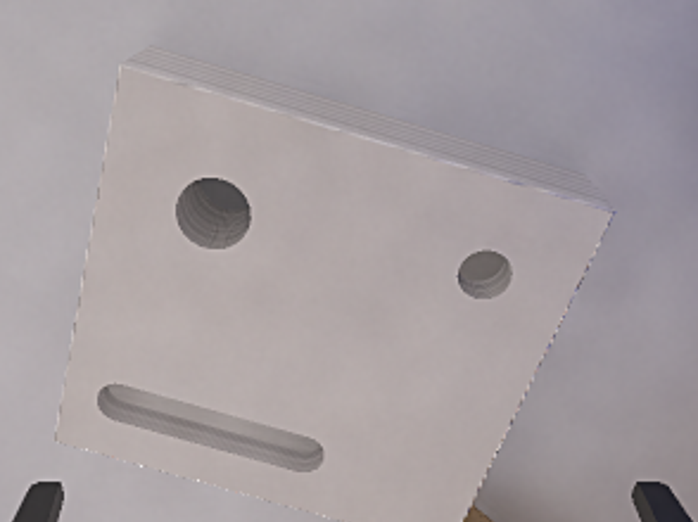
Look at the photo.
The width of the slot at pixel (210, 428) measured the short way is 10 mm.
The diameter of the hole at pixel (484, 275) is 10 mm.
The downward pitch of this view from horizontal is 67°.
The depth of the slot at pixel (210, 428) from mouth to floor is 8 mm.
